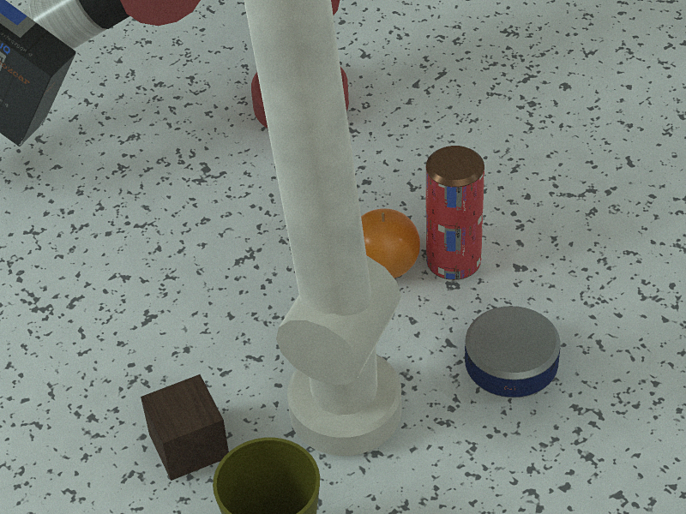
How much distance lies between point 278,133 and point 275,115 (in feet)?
0.058

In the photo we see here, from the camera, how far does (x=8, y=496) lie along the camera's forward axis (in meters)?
1.334

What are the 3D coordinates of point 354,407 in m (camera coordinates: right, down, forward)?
(0.010, 0.129, 1.329)

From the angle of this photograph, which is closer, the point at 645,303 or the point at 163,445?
the point at 163,445

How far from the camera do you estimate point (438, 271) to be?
147.5 centimetres

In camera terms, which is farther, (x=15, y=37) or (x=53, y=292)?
(x=53, y=292)

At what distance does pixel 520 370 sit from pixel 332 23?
42.8 centimetres

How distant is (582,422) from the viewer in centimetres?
136.1

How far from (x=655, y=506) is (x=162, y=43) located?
0.785m

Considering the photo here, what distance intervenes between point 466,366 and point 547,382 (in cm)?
7.5

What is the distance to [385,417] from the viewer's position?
4.373 feet

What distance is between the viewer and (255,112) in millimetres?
1642

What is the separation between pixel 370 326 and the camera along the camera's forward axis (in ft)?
4.113

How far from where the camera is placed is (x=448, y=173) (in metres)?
1.389

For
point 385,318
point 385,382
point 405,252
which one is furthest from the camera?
point 405,252

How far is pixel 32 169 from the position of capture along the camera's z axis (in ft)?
5.284

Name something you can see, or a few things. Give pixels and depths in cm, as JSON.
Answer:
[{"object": "can", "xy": [512, 351], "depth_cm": 137.4}]

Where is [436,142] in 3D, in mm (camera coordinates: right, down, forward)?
(98, -119, 1612)
